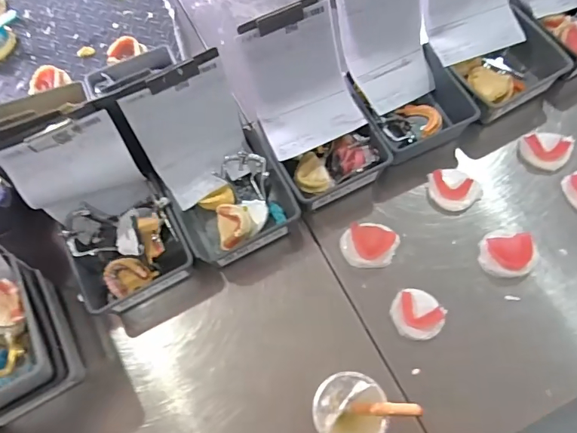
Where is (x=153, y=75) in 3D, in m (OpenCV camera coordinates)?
(-0.170, -0.177, 0.564)

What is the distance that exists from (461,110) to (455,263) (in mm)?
250

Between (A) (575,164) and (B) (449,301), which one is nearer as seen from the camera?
(B) (449,301)

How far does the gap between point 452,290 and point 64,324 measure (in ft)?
1.81

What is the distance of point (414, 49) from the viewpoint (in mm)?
739

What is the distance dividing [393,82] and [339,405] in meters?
0.50

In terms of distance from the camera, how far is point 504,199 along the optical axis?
2.283 ft

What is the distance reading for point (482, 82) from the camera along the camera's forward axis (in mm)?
740

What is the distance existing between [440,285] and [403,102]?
0.972 feet

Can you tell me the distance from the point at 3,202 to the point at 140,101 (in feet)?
0.97

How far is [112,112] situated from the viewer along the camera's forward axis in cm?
57.7

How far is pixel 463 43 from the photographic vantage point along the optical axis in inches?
29.42

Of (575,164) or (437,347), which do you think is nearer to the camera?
(437,347)

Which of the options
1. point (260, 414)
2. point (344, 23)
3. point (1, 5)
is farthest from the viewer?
point (1, 5)

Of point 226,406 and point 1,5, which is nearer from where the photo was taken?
point 226,406

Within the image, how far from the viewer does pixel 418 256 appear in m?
0.67

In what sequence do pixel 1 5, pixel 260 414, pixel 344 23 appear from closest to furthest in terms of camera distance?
pixel 260 414
pixel 344 23
pixel 1 5

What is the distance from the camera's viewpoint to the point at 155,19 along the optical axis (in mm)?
902

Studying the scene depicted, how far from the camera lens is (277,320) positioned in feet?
2.09

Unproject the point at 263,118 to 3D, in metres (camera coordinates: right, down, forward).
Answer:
(-0.038, -0.152, 0.691)

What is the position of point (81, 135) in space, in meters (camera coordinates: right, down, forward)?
(-0.269, -0.105, 0.580)

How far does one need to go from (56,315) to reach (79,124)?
262 mm

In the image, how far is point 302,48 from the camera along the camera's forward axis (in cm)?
64.8
